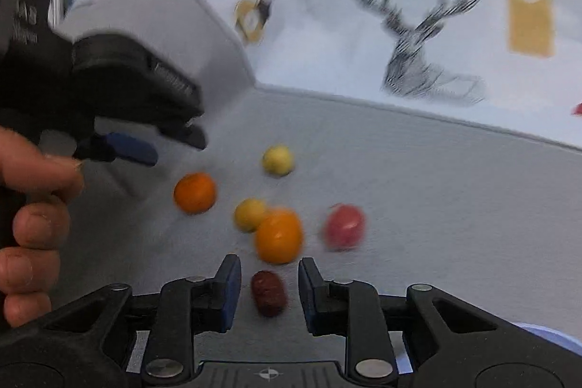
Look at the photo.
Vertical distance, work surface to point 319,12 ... 4.9 cm.
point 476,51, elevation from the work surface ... 3.5 cm.
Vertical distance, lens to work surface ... 23.1 cm.
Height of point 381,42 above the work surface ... 2.7 cm.
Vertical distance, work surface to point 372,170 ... 0.0 cm.
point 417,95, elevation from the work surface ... 0.0 cm.
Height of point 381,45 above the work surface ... 2.5 cm.
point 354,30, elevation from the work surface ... 3.3 cm.
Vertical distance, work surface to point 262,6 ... 8.4 cm.
